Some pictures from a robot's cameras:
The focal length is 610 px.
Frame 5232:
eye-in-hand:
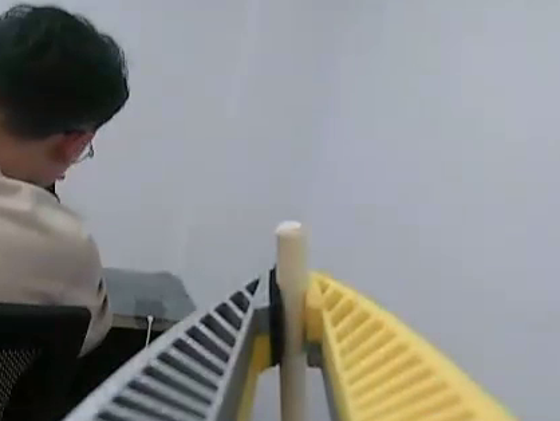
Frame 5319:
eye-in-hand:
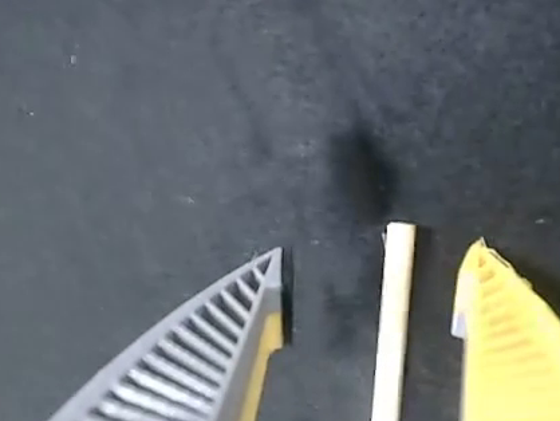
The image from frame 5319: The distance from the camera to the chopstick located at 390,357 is 0.15m.
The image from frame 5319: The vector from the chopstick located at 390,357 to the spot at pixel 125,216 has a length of 0.09m.
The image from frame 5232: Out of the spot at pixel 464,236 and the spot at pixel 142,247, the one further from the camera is the spot at pixel 142,247.
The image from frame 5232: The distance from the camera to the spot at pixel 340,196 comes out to 1.37m.
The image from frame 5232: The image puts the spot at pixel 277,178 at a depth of 1.55m.
